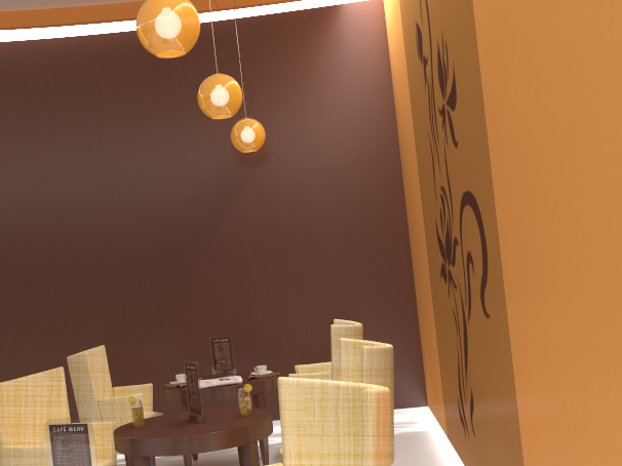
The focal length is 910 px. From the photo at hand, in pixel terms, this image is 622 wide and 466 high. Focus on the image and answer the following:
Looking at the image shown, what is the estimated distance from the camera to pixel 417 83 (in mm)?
6214

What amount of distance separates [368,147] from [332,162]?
1.18 feet

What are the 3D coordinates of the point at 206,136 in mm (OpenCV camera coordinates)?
(-958, -890, 8351)

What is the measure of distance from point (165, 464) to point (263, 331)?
1632mm

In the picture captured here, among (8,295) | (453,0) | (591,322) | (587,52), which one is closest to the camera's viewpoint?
(587,52)

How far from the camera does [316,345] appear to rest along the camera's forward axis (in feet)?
27.2

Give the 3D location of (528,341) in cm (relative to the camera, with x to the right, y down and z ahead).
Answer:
(77, 39, 332)

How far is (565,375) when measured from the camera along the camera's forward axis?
280cm

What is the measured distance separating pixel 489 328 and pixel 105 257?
15.8 ft

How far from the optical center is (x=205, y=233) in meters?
8.31

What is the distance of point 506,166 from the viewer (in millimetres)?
3387

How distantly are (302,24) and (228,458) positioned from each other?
3.94 metres

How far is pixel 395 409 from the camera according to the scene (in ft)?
27.1

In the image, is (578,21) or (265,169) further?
(265,169)

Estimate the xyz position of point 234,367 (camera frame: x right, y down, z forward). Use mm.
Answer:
(-578, 1021, 6830)

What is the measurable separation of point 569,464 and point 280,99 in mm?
5944

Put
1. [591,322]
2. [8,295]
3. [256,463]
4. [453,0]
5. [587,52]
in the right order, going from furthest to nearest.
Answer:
[8,295]
[256,463]
[453,0]
[591,322]
[587,52]

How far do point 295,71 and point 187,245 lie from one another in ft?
6.14

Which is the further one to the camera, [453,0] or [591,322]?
[453,0]

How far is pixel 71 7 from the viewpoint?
8.06 meters

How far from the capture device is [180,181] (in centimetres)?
831

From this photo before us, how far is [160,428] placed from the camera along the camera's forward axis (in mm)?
4790

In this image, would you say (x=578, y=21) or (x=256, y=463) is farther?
(x=256, y=463)
